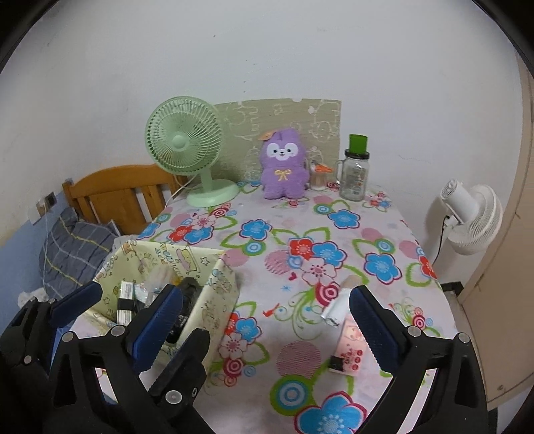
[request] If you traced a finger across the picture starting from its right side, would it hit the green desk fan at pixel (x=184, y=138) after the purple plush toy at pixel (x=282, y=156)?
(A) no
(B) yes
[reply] B
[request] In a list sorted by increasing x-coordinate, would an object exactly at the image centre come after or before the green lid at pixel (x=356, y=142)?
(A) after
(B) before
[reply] B
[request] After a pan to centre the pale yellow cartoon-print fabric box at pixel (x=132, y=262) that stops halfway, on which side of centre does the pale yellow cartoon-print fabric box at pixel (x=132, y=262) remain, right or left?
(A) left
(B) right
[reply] A
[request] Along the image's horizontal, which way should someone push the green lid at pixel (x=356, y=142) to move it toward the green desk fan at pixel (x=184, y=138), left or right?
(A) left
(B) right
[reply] A
